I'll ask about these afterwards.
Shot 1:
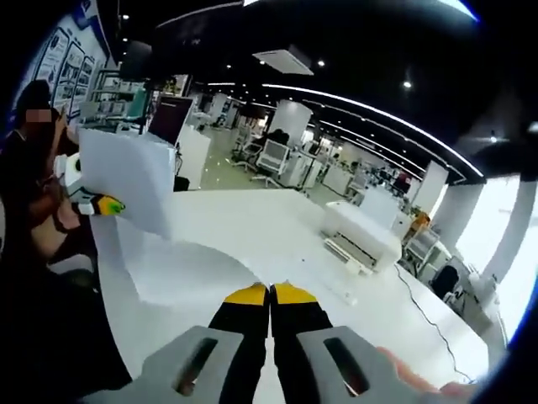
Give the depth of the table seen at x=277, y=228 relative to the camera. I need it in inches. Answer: 28.8in
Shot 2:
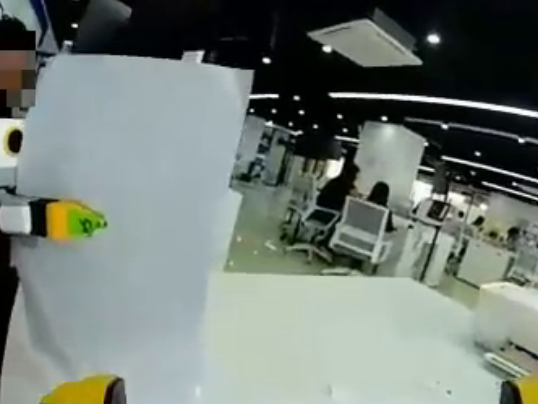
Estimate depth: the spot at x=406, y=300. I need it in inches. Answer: 34.7in
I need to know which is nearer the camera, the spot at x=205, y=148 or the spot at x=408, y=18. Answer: the spot at x=205, y=148
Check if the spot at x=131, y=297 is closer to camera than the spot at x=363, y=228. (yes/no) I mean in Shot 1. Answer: yes
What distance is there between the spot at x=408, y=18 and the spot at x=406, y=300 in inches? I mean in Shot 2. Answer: 119.3in
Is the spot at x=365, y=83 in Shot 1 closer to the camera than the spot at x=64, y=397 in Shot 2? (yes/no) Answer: no
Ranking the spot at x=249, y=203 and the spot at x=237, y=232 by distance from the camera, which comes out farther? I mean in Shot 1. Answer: the spot at x=249, y=203
